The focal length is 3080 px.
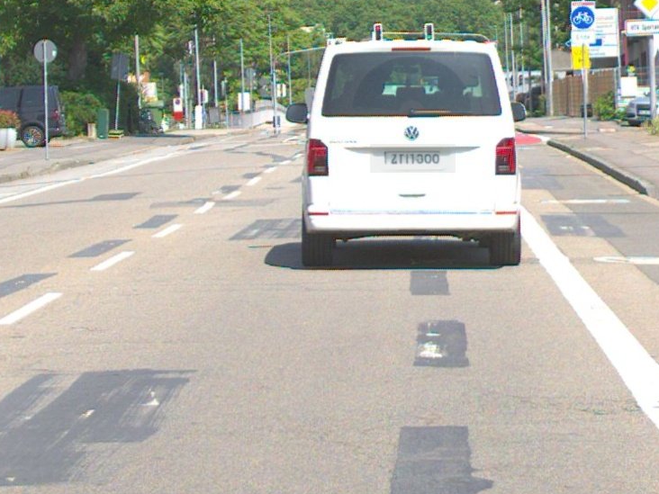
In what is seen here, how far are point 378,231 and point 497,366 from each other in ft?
27.6

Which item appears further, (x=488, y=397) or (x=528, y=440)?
(x=488, y=397)

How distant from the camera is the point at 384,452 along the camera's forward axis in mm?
13344

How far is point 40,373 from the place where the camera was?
17.3 meters

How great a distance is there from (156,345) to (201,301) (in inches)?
151

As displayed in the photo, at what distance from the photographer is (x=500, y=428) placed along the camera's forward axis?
14392 mm

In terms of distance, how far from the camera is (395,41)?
2578 cm

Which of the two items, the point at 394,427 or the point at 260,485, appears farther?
the point at 394,427

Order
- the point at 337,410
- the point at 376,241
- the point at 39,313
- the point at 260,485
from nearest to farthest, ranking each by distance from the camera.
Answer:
the point at 260,485 → the point at 337,410 → the point at 39,313 → the point at 376,241

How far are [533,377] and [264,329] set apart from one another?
11.9ft

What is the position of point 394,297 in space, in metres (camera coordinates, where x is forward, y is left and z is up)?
(23.17, -0.49, -0.37)

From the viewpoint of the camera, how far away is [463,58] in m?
25.6

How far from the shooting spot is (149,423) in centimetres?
1445

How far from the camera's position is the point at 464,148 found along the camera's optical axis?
25.5m

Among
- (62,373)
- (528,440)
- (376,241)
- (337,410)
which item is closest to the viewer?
(528,440)

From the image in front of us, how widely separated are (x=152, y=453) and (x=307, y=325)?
720 cm

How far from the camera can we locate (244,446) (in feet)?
44.5

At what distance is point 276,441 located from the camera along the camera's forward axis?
1377 centimetres

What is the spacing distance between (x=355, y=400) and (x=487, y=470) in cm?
284

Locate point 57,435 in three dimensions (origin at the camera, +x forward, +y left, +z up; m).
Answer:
(13.90, 1.22, -0.84)

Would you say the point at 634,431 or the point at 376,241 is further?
the point at 376,241

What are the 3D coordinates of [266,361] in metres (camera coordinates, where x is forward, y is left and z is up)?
(17.68, 0.36, -0.65)

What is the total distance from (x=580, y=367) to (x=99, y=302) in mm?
6708
